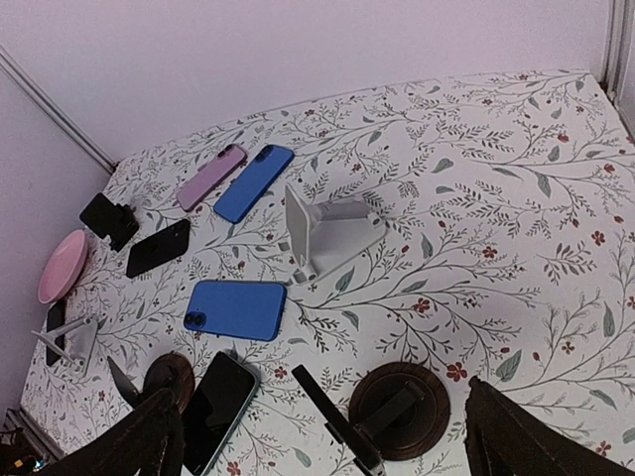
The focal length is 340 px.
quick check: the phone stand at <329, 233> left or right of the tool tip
Right

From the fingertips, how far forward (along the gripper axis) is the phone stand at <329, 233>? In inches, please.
12 in

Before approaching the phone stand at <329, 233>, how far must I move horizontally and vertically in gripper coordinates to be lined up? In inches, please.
Right 1 in and down 3 in

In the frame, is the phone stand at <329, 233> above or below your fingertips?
Above

